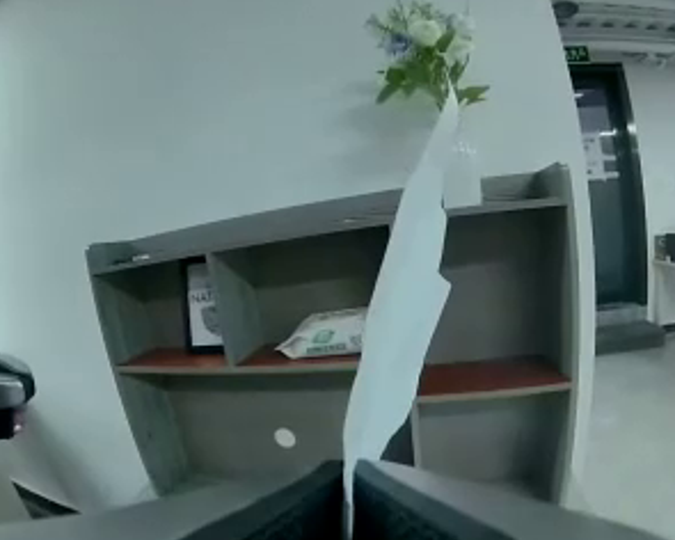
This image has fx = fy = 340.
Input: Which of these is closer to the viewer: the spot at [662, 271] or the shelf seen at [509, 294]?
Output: The shelf seen at [509, 294]
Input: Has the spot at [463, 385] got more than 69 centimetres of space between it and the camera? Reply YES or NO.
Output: NO
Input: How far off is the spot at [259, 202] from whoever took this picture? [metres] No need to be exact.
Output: ~0.67 metres
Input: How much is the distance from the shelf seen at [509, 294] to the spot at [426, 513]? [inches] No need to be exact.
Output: ~23 inches
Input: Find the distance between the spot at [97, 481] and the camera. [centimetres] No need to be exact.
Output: ~95 centimetres
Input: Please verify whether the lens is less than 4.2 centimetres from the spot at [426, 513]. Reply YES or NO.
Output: NO
